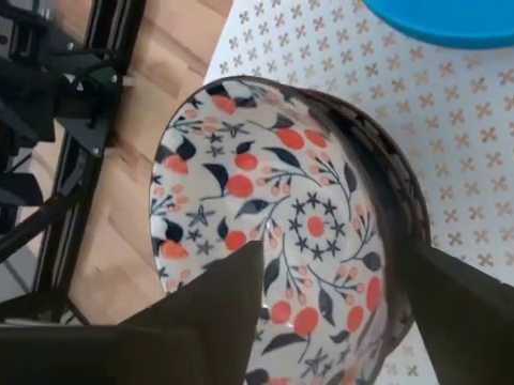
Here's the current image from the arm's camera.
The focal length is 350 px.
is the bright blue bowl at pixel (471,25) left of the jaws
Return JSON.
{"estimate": false}
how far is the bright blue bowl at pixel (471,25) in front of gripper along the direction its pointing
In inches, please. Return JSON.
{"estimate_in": 0.7}
